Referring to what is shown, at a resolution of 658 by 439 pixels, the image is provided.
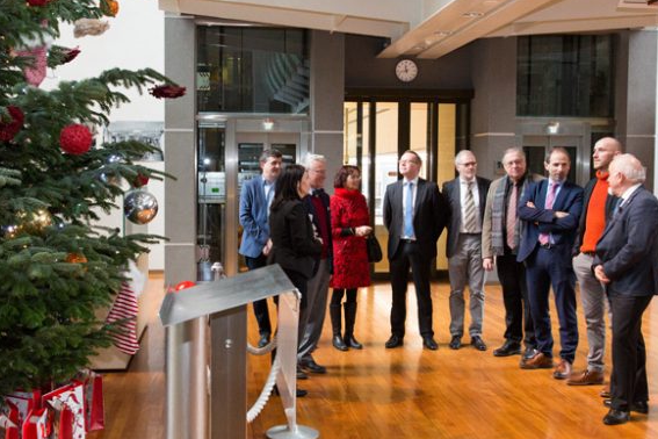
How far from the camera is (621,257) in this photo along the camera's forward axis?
4765 millimetres

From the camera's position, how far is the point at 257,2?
8658mm

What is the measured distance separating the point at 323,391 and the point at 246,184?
2.03 meters

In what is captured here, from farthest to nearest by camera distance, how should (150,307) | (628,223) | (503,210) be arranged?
(150,307) > (503,210) > (628,223)

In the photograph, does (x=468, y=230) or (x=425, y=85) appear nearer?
(x=468, y=230)

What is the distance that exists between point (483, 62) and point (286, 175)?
6904 mm

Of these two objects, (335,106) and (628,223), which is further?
(335,106)

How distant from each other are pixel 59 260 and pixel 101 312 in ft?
9.21

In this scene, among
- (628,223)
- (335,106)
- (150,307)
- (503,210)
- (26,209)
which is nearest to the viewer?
(26,209)

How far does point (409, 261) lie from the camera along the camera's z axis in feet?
22.8

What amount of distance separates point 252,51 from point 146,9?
110 inches

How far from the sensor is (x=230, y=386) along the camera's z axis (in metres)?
2.28

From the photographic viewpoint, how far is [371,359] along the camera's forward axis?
21.6 ft

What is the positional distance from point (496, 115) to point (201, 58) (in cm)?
419

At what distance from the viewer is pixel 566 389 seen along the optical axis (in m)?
5.74

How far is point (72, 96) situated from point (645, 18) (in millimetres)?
7976

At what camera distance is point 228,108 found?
10778mm

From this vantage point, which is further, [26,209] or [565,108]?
[565,108]

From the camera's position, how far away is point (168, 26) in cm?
1035

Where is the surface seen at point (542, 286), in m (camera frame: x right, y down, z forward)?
(1.61, 0.50, 6.17)

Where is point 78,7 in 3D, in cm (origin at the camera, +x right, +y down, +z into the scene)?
(-132, -111, 415)

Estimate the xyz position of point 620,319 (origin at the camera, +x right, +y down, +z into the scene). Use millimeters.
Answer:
(1727, 595, 4863)

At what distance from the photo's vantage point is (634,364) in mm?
4979
